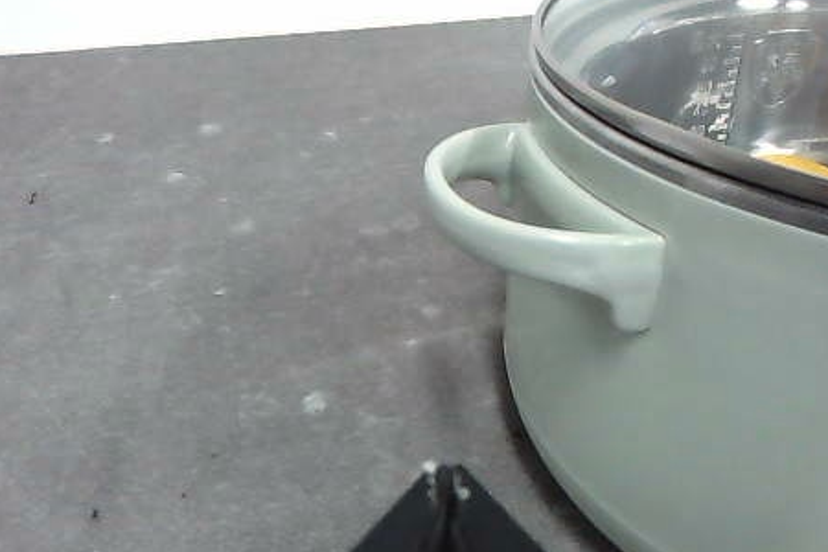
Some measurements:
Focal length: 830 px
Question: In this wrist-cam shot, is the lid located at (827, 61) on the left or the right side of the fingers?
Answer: right

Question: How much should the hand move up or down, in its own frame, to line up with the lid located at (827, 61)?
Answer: up by 2.1 in

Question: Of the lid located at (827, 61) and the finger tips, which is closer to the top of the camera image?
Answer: the lid located at (827, 61)

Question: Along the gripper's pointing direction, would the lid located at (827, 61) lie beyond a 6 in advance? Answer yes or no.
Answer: yes

